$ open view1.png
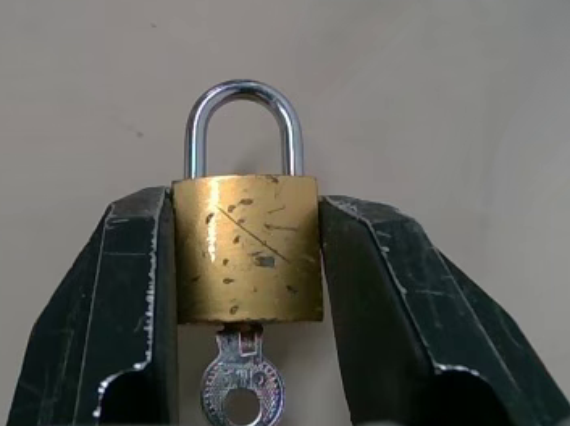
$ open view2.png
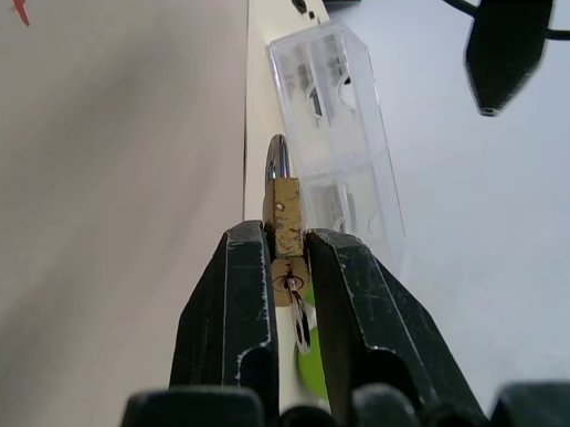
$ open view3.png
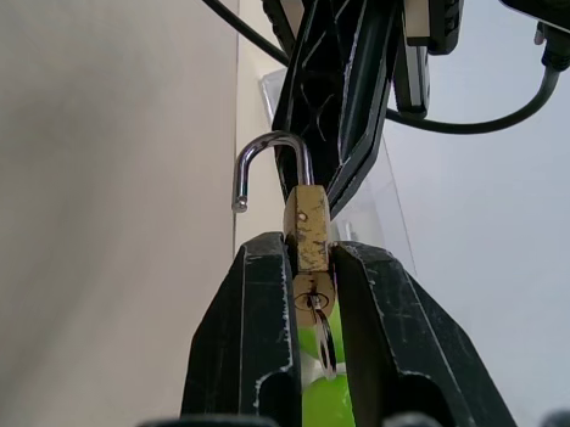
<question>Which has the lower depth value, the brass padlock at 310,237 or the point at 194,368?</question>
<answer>the point at 194,368</answer>
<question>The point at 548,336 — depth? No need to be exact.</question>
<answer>roughly 59 centimetres</answer>
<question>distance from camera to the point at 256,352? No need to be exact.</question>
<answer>roughly 6 centimetres</answer>
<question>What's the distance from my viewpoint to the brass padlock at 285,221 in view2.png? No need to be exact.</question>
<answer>roughly 10 centimetres</answer>
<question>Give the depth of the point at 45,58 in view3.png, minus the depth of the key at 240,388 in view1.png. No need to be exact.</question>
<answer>13 centimetres</answer>
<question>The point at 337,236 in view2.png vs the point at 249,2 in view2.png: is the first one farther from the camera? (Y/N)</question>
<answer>N</answer>
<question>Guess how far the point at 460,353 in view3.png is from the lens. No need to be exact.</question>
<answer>roughly 7 centimetres</answer>
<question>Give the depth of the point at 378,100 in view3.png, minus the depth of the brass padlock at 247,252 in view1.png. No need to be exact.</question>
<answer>4 centimetres</answer>
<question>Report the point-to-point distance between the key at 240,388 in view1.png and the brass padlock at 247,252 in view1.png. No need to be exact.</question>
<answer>roughly 2 centimetres</answer>
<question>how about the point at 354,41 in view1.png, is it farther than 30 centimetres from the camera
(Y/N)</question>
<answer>N</answer>
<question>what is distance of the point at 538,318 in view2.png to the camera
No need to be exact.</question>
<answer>roughly 58 centimetres</answer>
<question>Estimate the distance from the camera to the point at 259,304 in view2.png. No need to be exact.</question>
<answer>roughly 7 centimetres</answer>
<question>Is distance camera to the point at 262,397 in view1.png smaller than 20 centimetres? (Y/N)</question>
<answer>Y</answer>
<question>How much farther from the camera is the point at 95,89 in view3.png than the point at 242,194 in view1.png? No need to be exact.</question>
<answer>16 centimetres</answer>
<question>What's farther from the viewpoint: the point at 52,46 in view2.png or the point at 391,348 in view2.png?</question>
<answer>the point at 52,46 in view2.png</answer>
